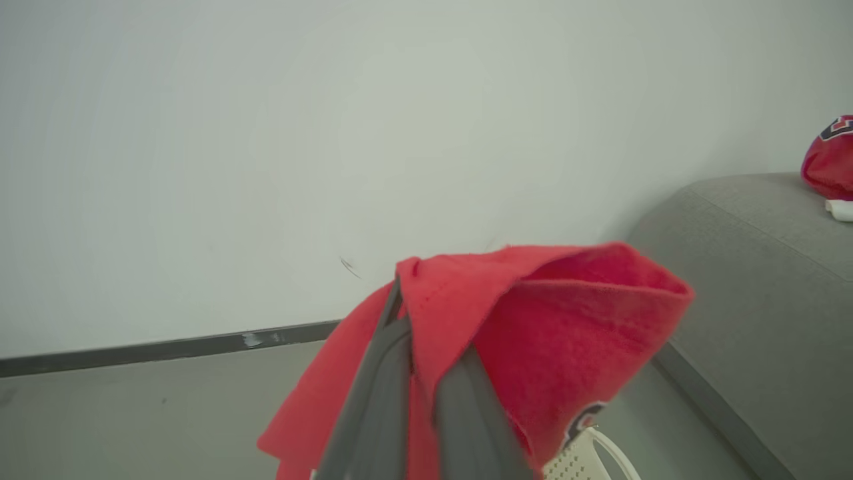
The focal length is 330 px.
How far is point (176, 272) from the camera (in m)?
0.499
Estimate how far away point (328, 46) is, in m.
0.368
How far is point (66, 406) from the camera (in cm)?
50.4
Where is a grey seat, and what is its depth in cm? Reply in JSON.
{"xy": [742, 234], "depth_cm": 41.7}
